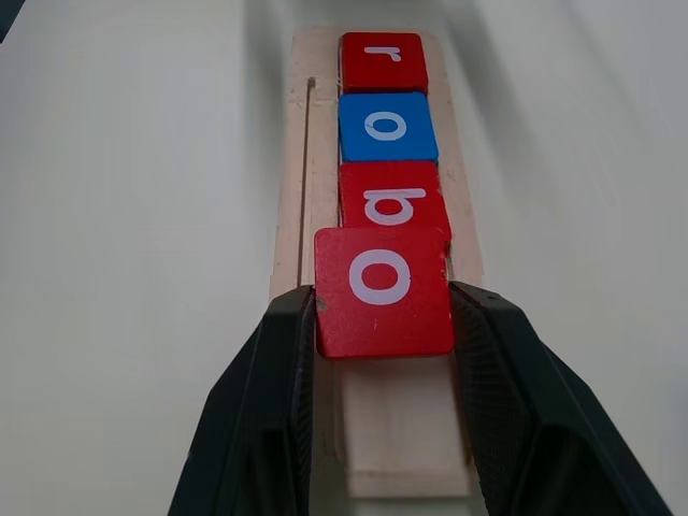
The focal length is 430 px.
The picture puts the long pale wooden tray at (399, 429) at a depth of 95mm.
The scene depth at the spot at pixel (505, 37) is 175mm.
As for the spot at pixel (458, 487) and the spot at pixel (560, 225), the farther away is the spot at pixel (560, 225).
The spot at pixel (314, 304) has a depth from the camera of 92mm.
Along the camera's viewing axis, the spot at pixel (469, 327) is 86mm out.
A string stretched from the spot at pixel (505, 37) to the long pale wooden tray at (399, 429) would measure 163mm.
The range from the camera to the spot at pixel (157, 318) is 118mm.
